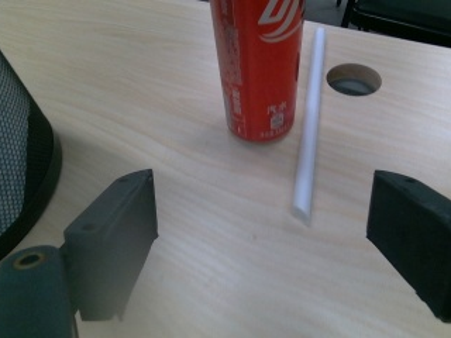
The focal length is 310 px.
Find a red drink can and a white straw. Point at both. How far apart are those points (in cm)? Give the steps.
Red drink can: pixel (260, 64), depth ≈ 19.4 cm
White straw: pixel (307, 133), depth ≈ 24.7 cm
Difference across the image ≈ 5.7 cm
Depth difference = 24.7 - 19.4 = 5.3 cm
Total distance = √(difference across the image² + depth difference²) = √(5.7² + 5.3²) = 7.8 cm
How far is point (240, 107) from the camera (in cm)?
22.4
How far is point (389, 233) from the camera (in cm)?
9.0
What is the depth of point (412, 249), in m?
0.081
